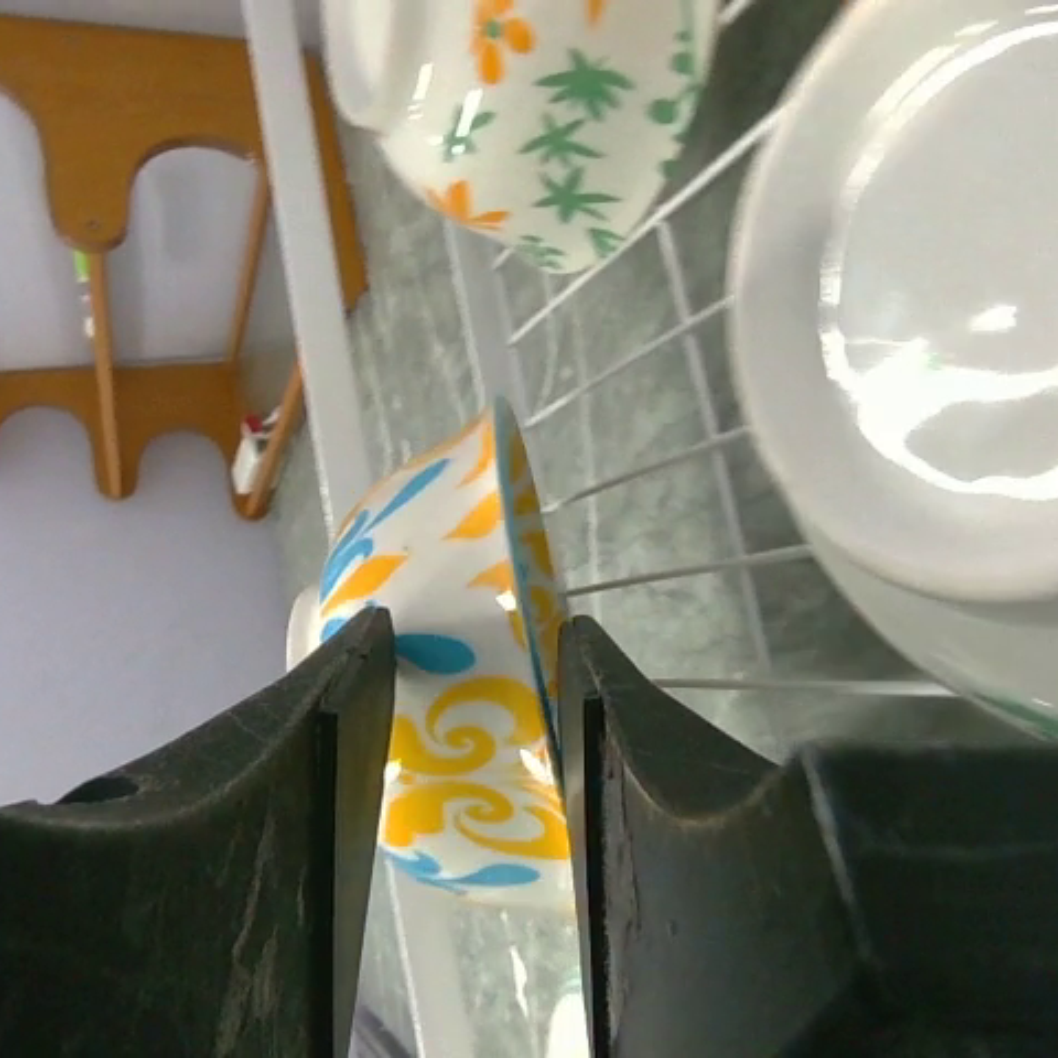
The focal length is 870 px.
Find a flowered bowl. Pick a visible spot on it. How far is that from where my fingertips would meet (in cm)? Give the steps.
Where the fingertips would meet: pixel (494, 620), depth ≈ 14.9 cm
Flowered bowl: pixel (444, 545), depth ≈ 15.4 cm
Ahead = object depth − fingertip depth = 15.4 − 14.9 = 0.5 cm
Right of the fingertips ≈ -0.9 cm
Down from the fingertips ≈ -1.3 cm
Total distance = √(ahead² + right² + down²) = √(0.5² + (-0.9)² + (-1.3)²) = 1.7 cm
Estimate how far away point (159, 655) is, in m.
0.923
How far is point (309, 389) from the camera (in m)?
0.245
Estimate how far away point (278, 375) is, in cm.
79.3
